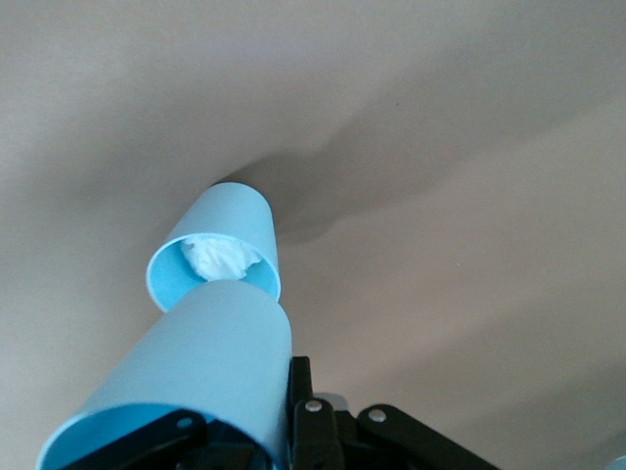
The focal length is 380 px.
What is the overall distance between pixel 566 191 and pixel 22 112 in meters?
0.390

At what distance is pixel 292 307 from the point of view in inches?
13.70

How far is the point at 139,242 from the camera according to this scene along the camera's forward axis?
303 millimetres

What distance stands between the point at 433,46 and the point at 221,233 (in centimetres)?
17.0

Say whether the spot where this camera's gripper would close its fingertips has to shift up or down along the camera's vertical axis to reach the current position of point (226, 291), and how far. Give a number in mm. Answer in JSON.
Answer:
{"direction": "up", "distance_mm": 37}

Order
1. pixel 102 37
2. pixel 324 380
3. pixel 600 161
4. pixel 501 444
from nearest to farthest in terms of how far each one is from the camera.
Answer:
1. pixel 102 37
2. pixel 600 161
3. pixel 324 380
4. pixel 501 444

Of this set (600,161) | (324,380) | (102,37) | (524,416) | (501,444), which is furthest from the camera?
(501,444)

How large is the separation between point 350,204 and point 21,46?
0.230 metres

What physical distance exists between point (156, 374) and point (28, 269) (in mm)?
285

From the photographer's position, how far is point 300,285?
334mm

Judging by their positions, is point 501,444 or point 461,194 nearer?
point 461,194

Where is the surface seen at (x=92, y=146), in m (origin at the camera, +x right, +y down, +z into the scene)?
(-0.153, -0.062, 0.258)

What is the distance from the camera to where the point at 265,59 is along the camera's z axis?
232 mm

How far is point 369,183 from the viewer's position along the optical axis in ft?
0.925

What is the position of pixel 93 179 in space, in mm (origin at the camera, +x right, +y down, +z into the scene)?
(-161, -41, 272)

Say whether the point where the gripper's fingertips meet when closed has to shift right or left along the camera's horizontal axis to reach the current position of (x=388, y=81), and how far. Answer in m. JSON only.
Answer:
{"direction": "right", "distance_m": 0.058}

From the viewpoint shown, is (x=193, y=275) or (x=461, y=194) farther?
(x=461, y=194)

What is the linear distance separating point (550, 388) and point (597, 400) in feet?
0.236

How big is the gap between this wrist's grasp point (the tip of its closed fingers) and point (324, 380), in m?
0.263

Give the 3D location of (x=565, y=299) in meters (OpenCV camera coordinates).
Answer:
(0.237, 0.059, 0.354)

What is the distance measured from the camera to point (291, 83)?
0.789 ft

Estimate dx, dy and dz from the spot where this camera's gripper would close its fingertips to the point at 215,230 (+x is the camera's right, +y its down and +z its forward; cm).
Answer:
(-4.2, -6.3, 3.5)

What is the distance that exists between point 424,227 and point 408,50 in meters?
0.134

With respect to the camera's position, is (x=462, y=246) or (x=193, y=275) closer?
(x=193, y=275)

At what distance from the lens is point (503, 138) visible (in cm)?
26.5

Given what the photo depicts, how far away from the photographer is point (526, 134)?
0.866ft

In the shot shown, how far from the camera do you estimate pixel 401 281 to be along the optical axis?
337 mm
